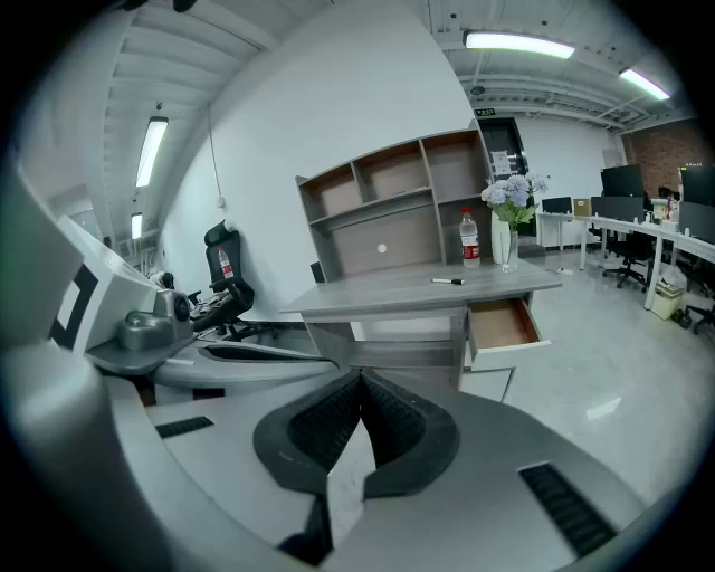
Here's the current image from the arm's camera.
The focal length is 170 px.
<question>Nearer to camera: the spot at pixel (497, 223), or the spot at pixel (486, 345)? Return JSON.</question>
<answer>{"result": "spot at pixel (486, 345)"}</answer>
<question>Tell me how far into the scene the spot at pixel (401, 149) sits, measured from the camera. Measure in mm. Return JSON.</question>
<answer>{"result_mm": 615}</answer>
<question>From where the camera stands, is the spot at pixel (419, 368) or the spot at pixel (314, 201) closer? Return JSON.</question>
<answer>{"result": "spot at pixel (419, 368)"}</answer>
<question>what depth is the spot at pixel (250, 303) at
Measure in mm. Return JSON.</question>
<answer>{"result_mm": 1379}</answer>
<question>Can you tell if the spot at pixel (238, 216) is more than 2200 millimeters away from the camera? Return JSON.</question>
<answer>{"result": false}</answer>
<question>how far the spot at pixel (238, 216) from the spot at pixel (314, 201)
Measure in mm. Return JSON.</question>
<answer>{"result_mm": 898}</answer>
